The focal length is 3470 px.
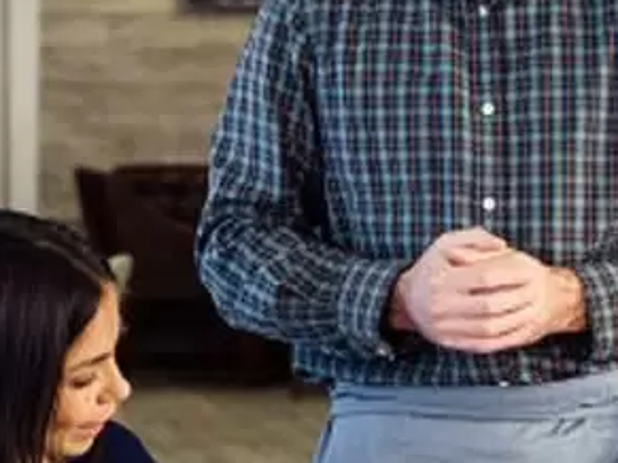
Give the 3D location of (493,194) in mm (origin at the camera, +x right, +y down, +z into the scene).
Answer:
(178, -36, 3340)

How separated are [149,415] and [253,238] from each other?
1078 cm

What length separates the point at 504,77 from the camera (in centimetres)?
335

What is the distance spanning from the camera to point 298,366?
3541 millimetres

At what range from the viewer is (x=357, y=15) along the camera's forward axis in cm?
338

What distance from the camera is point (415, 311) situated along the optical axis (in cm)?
318

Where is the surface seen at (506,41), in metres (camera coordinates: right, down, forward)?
(0.19, -0.18, 3.35)

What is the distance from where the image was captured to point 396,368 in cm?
334

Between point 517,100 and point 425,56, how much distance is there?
10 cm

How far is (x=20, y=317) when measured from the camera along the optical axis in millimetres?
3084

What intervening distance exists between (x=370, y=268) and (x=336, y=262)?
0.18ft

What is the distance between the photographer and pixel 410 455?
10.9 ft

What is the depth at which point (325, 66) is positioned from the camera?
11.1ft

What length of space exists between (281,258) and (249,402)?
11325 mm

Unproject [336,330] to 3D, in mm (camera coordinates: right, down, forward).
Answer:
(26, 94, 3296)

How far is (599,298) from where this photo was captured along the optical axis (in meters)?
3.22

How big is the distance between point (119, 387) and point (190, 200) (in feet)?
39.6
